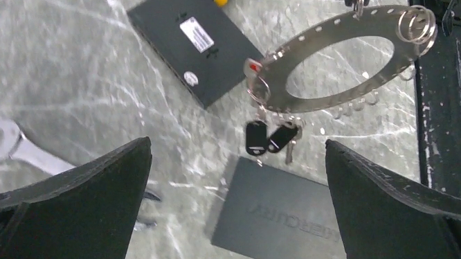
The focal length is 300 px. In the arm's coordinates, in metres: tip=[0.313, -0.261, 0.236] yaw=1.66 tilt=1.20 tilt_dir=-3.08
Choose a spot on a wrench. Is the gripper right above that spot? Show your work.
Wrench: pixel (14, 148)
Spot straight below the gripper: (229, 178)
Error right in the picture ≈ -0.245 m
Error up in the picture ≈ 0.027 m
Picture right, in the arm's axes = (cos(yaw), sin(yaw)) = (cos(1.66), sin(1.66)) = (-0.089, 0.996)
Picture up, in the arm's axes = (-sin(yaw), cos(yaw)) = (-0.996, -0.089)
Move = error right · picture right + error up · picture up = -0.245 · (-0.089, 0.996) + 0.027 · (-0.996, -0.089) = (-0.005, -0.246) m
New position = tip + move = (0.313, -0.261) + (-0.005, -0.246) = (0.308, -0.507) m
Distance to move = √((-0.005)² + (-0.246)²) = 0.246 m
Lined up (within 0.02 m)? 0.246 ≥ 0.02, so no
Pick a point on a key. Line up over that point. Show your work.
Key: pixel (284, 134)
Spot straight below the gripper: (229, 178)
Error right in the picture ≈ 0.067 m
Error up in the picture ≈ 0.056 m
Picture right, in the arm's axes = (cos(yaw), sin(yaw)) = (cos(1.66), sin(1.66)) = (-0.089, 0.996)
Picture up, in the arm's axes = (-sin(yaw), cos(yaw)) = (-0.996, -0.089)
Move = error right · picture right + error up · picture up = 0.067 · (-0.089, 0.996) + 0.056 · (-0.996, -0.089) = (-0.062, 0.062) m
New position = tip + move = (0.313, -0.261) + (-0.062, 0.062) = (0.251, -0.199) m
Distance to move = √((-0.062)² + 0.062²) = 0.088 m
Lined up already (within 0.02 m)? 0.088 ≥ 0.02, so no
